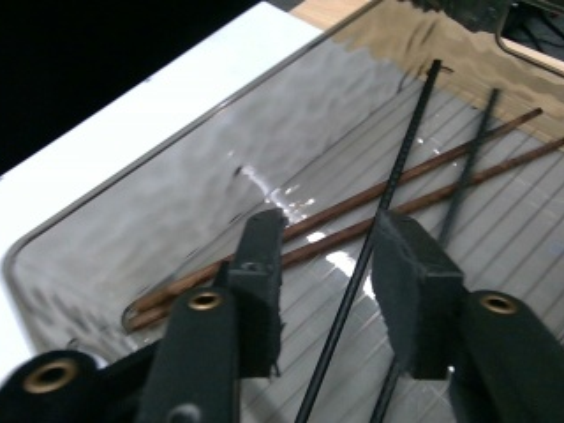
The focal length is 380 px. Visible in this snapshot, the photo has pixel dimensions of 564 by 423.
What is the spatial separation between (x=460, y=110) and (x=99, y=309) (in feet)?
0.76

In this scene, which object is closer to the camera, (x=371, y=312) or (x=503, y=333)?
(x=503, y=333)

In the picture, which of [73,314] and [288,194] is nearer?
[73,314]

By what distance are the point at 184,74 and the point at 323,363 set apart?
0.23 metres

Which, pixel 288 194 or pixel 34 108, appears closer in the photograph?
pixel 288 194

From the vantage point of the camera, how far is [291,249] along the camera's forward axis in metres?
0.20

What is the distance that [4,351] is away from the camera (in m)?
0.20

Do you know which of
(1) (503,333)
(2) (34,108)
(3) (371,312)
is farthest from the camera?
(2) (34,108)

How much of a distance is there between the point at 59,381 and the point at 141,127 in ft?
0.80

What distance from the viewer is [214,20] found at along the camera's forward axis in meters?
0.35

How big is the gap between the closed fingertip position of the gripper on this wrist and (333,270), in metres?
0.09

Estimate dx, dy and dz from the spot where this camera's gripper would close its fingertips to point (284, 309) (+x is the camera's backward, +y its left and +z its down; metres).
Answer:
(-0.076, 0.010, 0.041)

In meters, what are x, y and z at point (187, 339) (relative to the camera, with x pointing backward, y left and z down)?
(-0.059, 0.014, 0.020)

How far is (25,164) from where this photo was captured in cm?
27.4

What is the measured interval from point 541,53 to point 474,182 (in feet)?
0.27

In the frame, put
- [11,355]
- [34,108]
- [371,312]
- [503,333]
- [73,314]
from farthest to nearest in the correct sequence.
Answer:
[34,108] > [11,355] > [371,312] > [73,314] > [503,333]

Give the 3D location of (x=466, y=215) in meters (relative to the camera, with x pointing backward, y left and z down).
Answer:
(-0.197, -0.096, 0.002)

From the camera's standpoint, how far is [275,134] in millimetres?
198

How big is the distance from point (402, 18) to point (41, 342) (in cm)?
22.2

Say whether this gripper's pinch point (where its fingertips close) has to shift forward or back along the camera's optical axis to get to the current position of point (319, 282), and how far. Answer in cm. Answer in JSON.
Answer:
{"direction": "forward", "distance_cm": 7.9}

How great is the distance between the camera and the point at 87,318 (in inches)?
6.52

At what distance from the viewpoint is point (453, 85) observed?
24.5cm

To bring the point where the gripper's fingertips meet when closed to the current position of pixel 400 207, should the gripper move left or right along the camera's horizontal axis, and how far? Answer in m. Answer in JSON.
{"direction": "right", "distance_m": 0.052}

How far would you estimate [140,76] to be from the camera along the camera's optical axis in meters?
0.34

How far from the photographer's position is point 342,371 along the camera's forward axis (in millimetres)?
169

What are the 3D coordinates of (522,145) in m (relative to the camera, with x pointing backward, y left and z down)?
(-0.213, -0.137, -0.038)

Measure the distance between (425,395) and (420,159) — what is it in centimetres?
12.6
